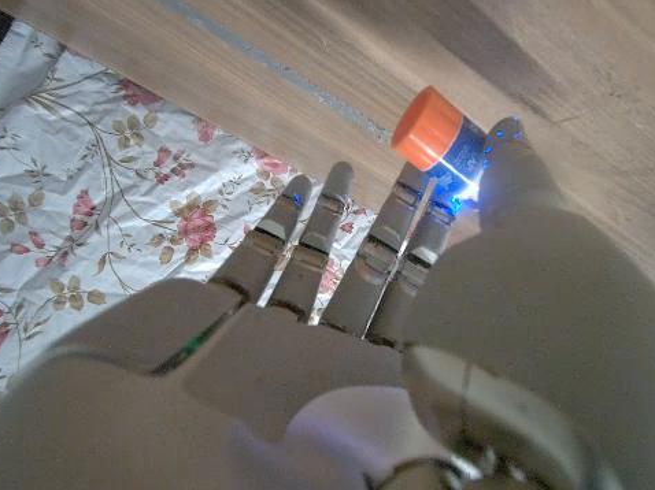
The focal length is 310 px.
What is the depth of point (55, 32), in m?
0.369
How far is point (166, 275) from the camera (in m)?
0.459
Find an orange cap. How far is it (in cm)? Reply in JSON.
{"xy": [429, 122], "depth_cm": 11.5}
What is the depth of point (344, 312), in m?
0.109
